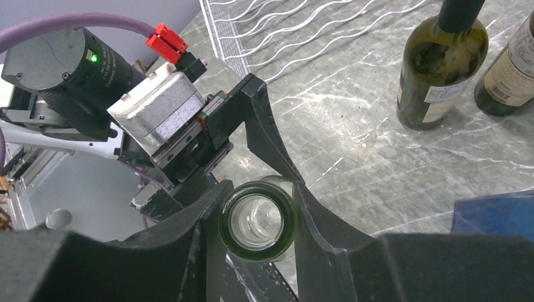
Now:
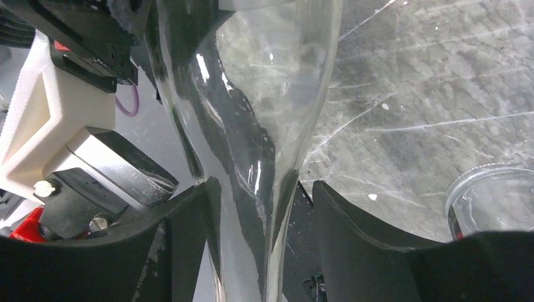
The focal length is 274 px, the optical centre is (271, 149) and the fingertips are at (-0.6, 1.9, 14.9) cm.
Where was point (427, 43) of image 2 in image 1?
[353, 187]
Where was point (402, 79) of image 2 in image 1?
[346, 209]
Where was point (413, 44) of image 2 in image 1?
[346, 189]
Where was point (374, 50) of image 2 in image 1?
[326, 194]
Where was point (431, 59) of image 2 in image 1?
[358, 196]
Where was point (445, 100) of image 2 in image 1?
[373, 218]
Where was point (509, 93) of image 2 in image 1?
[404, 209]
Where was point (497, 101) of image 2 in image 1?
[400, 215]
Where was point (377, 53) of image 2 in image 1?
[328, 195]
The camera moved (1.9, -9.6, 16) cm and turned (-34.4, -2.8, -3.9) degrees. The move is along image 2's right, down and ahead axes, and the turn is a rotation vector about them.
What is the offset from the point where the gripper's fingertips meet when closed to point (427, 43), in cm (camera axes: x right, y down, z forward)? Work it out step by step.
In image 1: (353, 187)
Lens distortion: small
Without the rotation = (353, 187) rotated by (34.4, 2.8, 3.9) degrees = (380, 19)
Parallax in x = 380 - 427 = -47 px
Pixels from centre = 380 - 271 = 109 px
Depth = (focal length * move right - pixels from centre * move ahead) / parallax = (274 * 1.9 - 109 * 16) / (-47) = (520.6 - 1744) / (-47) = -1223.4 / (-47) = 26.0 cm
Right of the camera: about 14.9 cm
Down from the camera: about -10.3 cm
Offset = (right, down, depth) - fingertips = (14.9, -10.3, 26.0) - (-0.6, 1.9, 14.9) = (15.5, -12.2, 11.1) cm
If I closed now, would that point be between the fingertips? no
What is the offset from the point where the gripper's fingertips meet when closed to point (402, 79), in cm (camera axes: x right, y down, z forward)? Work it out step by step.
In image 1: (346, 209)
Lens distortion: small
Without the rotation = (346, 209) rotated by (34.4, 2.8, 3.9) degrees = (366, 44)
Parallax in x = 366 - 402 = -36 px
Pixels from centre = 366 - 271 = 95 px
Depth = (focal length * move right - pixels from centre * move ahead) / parallax = (274 * 1.9 - 95 * 16) / (-36) = (520.6 - 1520) / (-36) = -999.4 / (-36) = 27.8 cm
Right of the camera = (x - centre x) * depth / focal length = (402 - 271) * 27.8 / 274 = 13.3 cm
Down from the camera = (y - centre y) * depth / focal length = (79 - 149) * 27.8 / 274 = -7.1 cm
Offset = (right, down, depth) - fingertips = (13.3, -7.1, 27.8) - (-0.6, 1.9, 14.9) = (13.9, -9.0, 12.9) cm
If I closed now, would that point be between the fingertips? no
